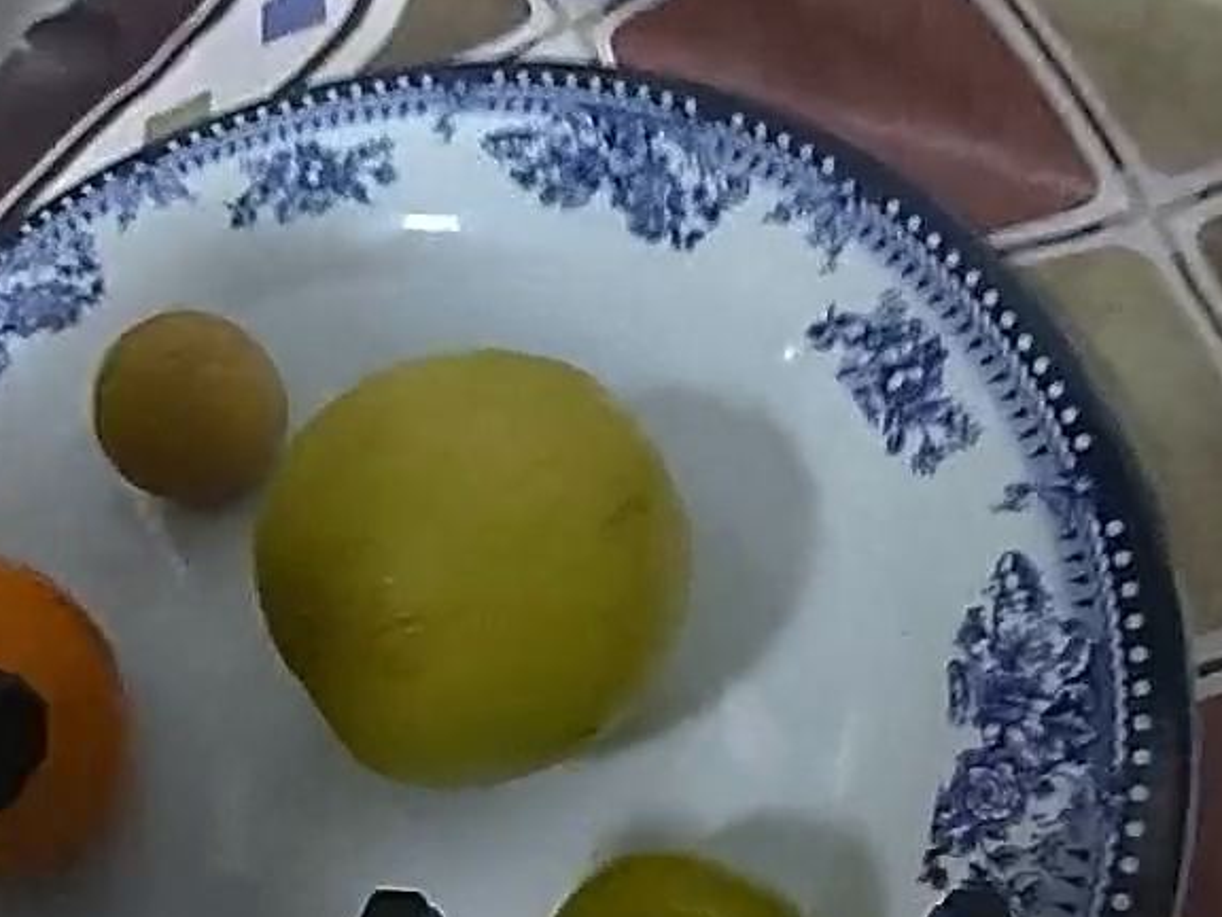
If objects are stored in an array ordered by image column, with index 0 at the left, which gets the last index: the small round orange-yellow fruit at pixel <187, 408> or the yellow-green fruit at pixel <469, 542>?
1. the yellow-green fruit
2. the small round orange-yellow fruit
1
To crop away whatever lies beyond the small round orange-yellow fruit at pixel <187, 408>, on the side opposite the yellow-green fruit at pixel <469, 542>, which edge of the image would you trim, left or right?
1. left
2. right
1
